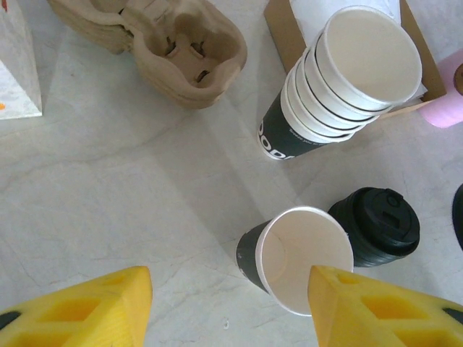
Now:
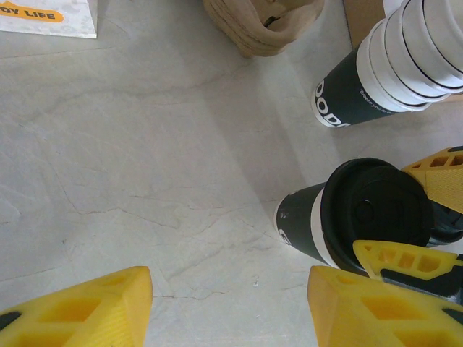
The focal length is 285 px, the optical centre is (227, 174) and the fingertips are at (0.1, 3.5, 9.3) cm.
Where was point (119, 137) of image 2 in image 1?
[73, 204]
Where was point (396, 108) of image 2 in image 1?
[323, 141]
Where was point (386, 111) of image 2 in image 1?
[317, 144]
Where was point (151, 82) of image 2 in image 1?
[99, 147]
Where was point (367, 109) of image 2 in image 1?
[301, 144]
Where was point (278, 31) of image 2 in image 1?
[206, 87]
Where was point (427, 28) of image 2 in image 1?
[322, 76]
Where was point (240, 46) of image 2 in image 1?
[176, 103]
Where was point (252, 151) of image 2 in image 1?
[206, 195]
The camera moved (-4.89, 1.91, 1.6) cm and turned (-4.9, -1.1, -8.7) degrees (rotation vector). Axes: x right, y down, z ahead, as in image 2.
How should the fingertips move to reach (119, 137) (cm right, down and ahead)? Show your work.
Same point in image 1: (73, 204)
Lens distortion: small
Without the rotation = (73, 204) rotated by (4.9, 1.1, 8.7) degrees = (79, 157)
Shift in x = 79 - 119 = -40 px
Pixels from centre = 79 - 227 = -148 px
Depth = (focal length · move right - pixels from centre · move ahead) / shift = (285 · (-4.89) - (-148) · 1.6) / (-40) = (-1393.65 - (-236.8)) / (-40) = -1156.85 / (-40) = 28.9 cm
Right of the camera = (x - centre x) · depth / focal length = (119 - 227) · 28.9 / 285 = -11.0 cm
Down from the camera = (y - centre y) · depth / focal length = (137 - 174) · 28.9 / 285 = -3.8 cm
Offset = (right, down, depth) - fingertips = (-11.0, -3.8, 28.9) - (0.1, 3.5, 9.3) = (-11.1, -7.3, 19.6) cm
If I closed now, would that point be between the fingertips? no
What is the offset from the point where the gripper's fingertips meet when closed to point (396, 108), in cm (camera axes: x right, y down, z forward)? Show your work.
Same point in image 1: (323, 141)
Lens distortion: small
Without the rotation = (323, 141) rotated by (4.9, 1.1, 8.7) degrees = (336, 131)
Shift in x = 336 - 396 = -60 px
Pixels from centre = 336 - 227 = 109 px
Depth = (focal length · move right - pixels from centre · move ahead) / shift = (285 · (-4.89) - 109 · 1.6) / (-60) = (-1393.65 - 174.4) / (-60) = -1568.05 / (-60) = 26.1 cm
Right of the camera ≈ 15.7 cm
Down from the camera ≈ -6.1 cm
Offset = (right, down, depth) - fingertips = (15.7, -6.1, 26.1) - (0.1, 3.5, 9.3) = (15.6, -9.6, 16.8) cm
If I closed now, would that point be between the fingertips? no
